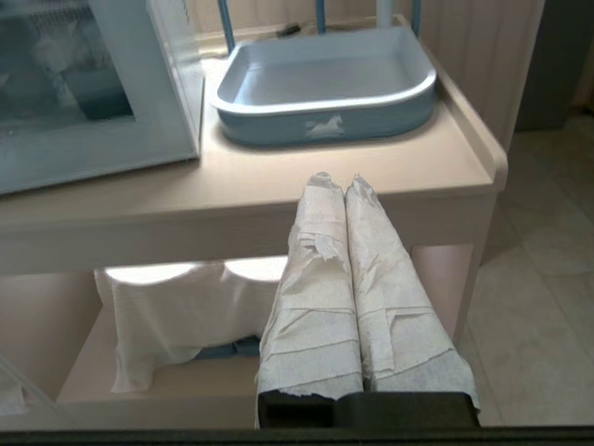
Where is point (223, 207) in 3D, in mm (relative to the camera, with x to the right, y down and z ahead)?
(-88, -18, 492)

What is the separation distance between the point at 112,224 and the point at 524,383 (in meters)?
1.191

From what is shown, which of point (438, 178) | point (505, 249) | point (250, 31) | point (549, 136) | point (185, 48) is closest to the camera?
point (438, 178)

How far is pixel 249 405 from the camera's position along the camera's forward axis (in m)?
0.844

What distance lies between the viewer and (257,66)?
0.838 m

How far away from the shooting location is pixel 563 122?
206.8cm

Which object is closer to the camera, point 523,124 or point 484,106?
point 484,106

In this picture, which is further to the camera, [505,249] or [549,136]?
[549,136]

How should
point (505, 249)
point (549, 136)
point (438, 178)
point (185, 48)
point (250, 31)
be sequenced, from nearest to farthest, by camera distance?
point (438, 178)
point (185, 48)
point (250, 31)
point (505, 249)
point (549, 136)

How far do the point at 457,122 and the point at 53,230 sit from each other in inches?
22.00

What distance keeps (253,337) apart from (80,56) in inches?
23.88

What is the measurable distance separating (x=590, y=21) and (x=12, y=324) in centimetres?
237.9

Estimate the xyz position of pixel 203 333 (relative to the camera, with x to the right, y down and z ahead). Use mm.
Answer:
(-187, 223, 818)

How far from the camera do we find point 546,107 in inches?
80.89

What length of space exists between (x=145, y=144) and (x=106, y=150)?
0.171ft

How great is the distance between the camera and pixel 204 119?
666 mm

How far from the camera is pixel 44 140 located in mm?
521

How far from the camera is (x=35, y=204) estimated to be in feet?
1.771

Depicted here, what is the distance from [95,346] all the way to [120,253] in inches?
20.61

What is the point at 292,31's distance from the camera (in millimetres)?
960

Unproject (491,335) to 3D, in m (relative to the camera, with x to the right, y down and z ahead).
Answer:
(0.621, 0.359, 1.265)

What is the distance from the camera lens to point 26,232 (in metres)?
0.524

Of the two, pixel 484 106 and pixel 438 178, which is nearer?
pixel 438 178
